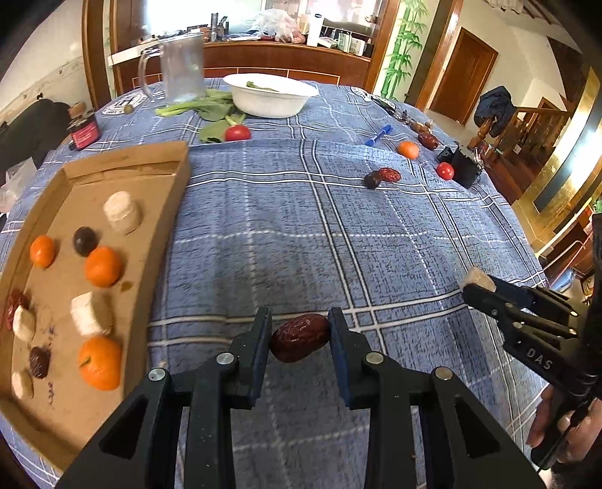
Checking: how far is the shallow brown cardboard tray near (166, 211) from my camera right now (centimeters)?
Approx. 15.4cm.

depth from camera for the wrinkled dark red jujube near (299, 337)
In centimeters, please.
Approx. 10.1cm.

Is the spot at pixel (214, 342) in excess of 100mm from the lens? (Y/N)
Y.

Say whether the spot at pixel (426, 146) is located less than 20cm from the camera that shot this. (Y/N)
N.

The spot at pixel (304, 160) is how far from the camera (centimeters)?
Approx. 26.3cm.

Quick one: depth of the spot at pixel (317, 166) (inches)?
Approx. 10.2in.

